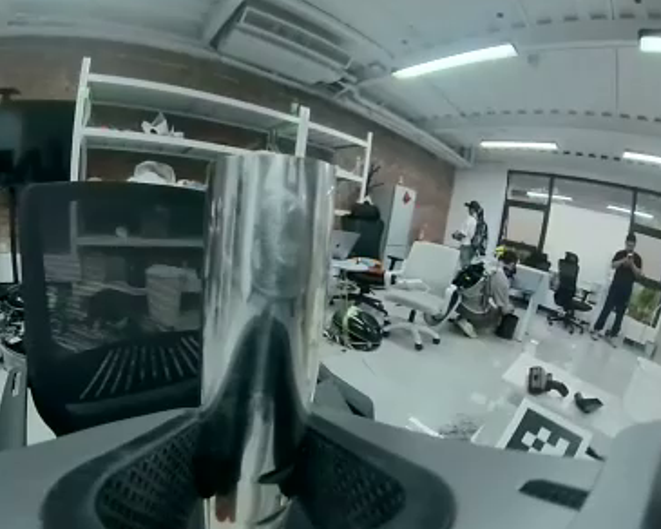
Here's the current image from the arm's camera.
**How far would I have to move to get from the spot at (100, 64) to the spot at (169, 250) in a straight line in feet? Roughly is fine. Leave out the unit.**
10

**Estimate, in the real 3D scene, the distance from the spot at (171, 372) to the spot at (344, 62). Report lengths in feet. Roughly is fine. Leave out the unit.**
12

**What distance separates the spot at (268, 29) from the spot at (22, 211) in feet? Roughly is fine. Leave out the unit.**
10

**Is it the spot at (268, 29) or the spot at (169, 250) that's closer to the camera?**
spot at (169, 250)

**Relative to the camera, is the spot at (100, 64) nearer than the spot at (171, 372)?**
no

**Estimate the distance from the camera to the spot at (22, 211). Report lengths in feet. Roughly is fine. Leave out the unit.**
1

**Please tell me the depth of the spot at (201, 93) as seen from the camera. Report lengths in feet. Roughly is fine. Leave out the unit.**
7

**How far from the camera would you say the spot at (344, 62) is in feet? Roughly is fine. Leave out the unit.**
10

